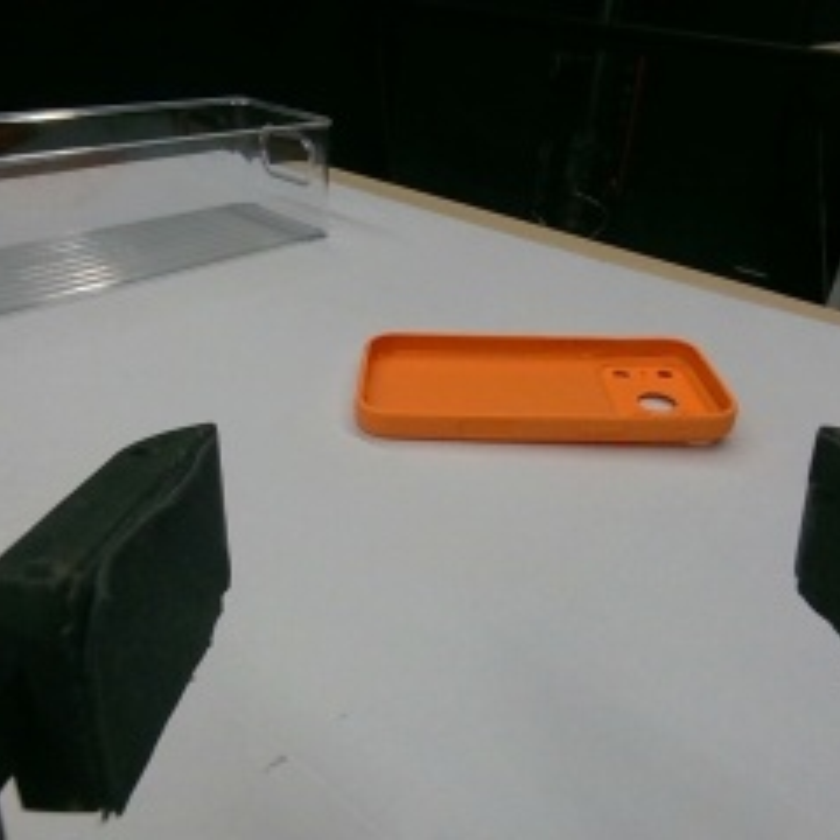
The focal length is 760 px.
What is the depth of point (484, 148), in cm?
166.6
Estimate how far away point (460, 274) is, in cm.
45.4
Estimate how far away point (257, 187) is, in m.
0.444
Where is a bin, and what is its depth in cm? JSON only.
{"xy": [61, 201], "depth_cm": 36.1}
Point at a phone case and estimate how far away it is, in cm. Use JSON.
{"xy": [544, 386], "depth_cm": 33.5}
